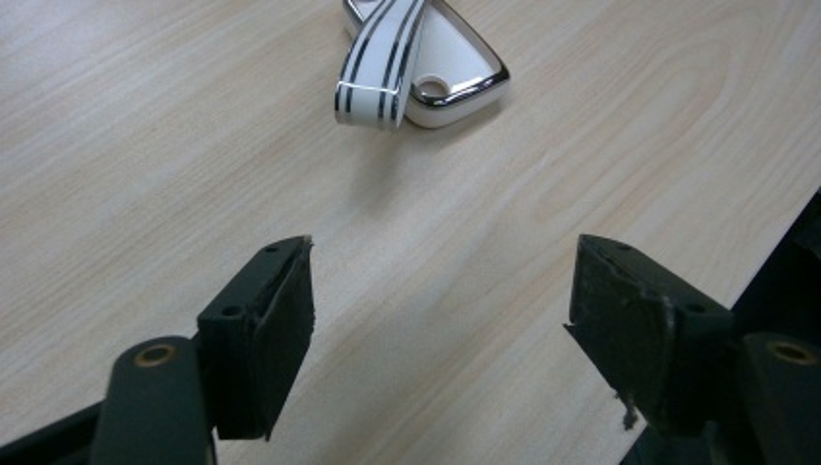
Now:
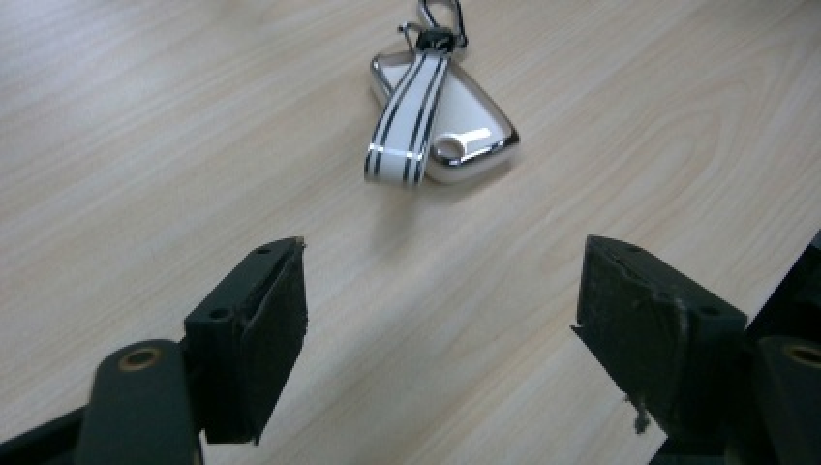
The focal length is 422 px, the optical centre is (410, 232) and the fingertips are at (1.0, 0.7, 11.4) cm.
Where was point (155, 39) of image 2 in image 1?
out of view
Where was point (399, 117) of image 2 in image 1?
[371, 51]
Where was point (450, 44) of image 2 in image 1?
out of view
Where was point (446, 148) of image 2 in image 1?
[430, 88]
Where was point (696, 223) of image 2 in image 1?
[703, 162]
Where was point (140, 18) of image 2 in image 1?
out of view
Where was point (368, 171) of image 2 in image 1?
[339, 110]
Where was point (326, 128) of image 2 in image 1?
[297, 74]
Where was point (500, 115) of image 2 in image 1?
[488, 50]
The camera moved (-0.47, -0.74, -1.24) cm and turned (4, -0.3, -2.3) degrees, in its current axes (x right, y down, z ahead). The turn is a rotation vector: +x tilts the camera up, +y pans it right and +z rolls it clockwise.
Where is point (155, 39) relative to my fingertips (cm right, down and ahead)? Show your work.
Match in image 1: out of view, so can't triangulate
Depth ≈ 19.4 cm
Right of the camera ≈ -11.9 cm
Down from the camera ≈ -9.0 cm
From the fingertips = (right, down, depth) - fingertips = (-11.9, -9.0, 19.4) - (1.0, 0.7, 11.4) = (-12.9, -9.7, 8.0) cm
Would the fingertips close on that exact spot? no
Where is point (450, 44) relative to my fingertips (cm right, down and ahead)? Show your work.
Match in image 1: out of view, so can't triangulate
Depth ≈ 17.5 cm
Right of the camera = (x - centre x) · depth / focal length = (450 - 410) · 17.5 / 422 = 1.7 cm
Down from the camera = (y - centre y) · depth / focal length = (44 - 232) · 17.5 / 422 = -7.8 cm
From the fingertips = (right, down, depth) - fingertips = (1.7, -7.8, 17.5) - (1.0, 0.7, 11.4) = (0.7, -8.5, 6.1) cm
Would the fingertips close on that exact spot? no
